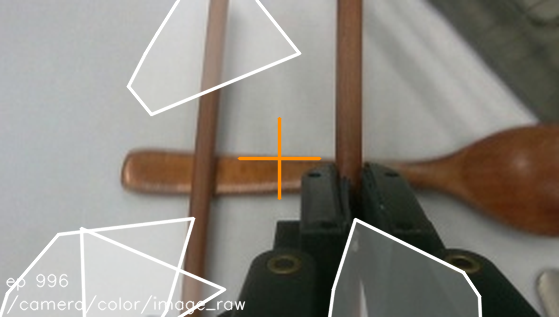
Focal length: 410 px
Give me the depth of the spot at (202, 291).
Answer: 5.3 inches
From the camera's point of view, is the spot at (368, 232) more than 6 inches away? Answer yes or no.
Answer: No
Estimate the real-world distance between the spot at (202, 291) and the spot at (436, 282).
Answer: 3.6 inches
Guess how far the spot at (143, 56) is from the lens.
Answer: 7.0 inches
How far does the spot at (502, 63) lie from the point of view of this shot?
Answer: 6.3 inches
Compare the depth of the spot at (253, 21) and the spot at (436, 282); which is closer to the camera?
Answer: The spot at (436, 282)
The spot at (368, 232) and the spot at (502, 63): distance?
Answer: 4.5 inches
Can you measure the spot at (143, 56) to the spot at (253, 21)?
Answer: 1.9 inches
